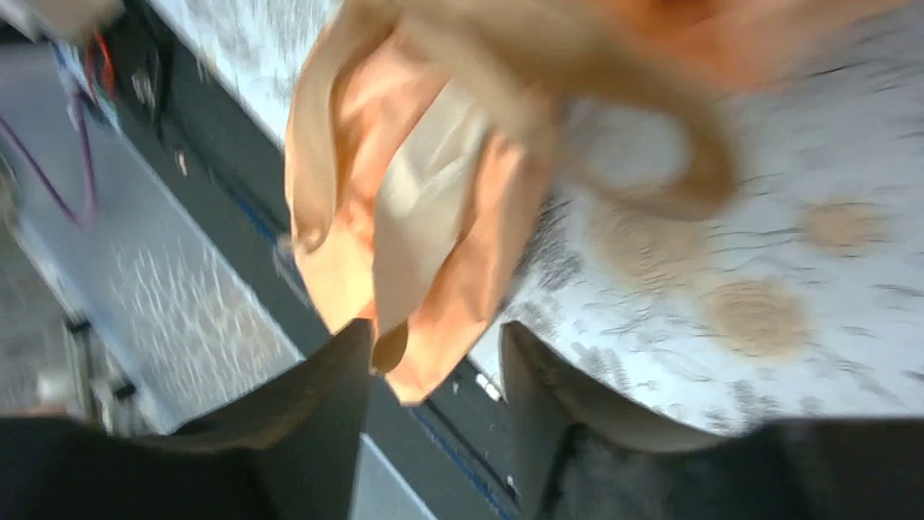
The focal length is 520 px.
1. Is the tan ribbon @ (525, 42) leftward or rightward of the gripper?
Right, judging by the image.
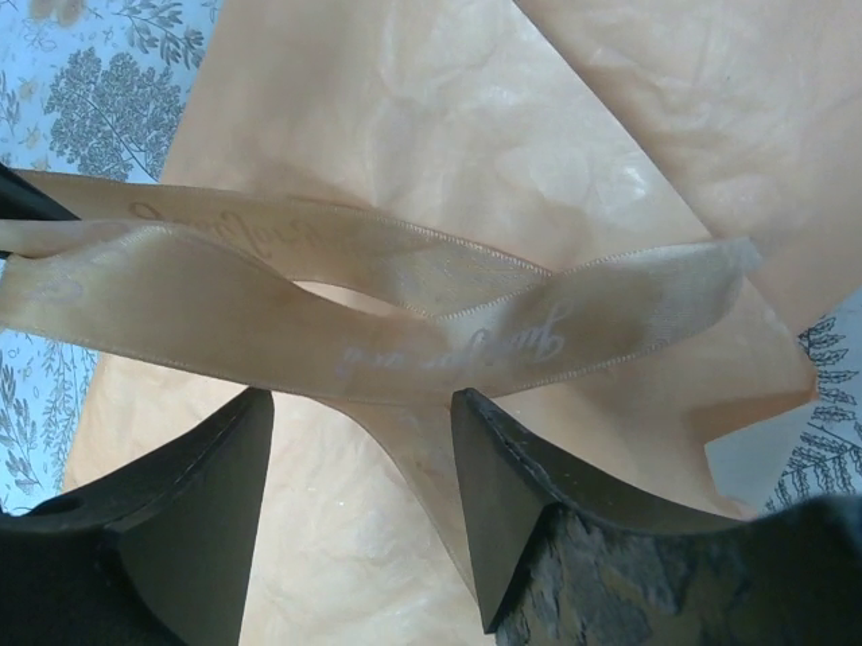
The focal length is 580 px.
2. Is the tan ribbon @ (154, 283) leftward or rightward of the gripper?
Left, judging by the image.
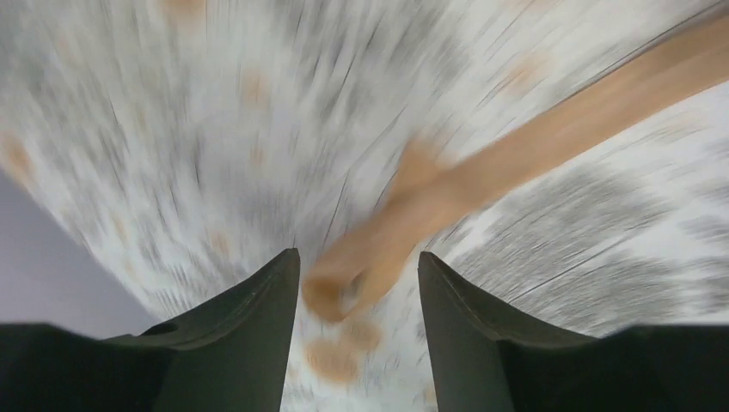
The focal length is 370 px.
3. Is the tan ribbon leftward or rightward of the gripper?
Right, judging by the image.
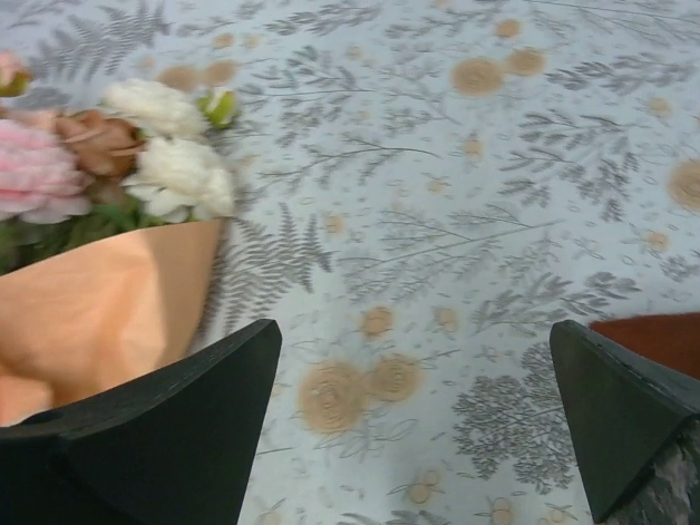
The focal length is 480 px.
4. Is the peach-orange paper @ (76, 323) leftward or rightward of the gripper?
Left, judging by the image.
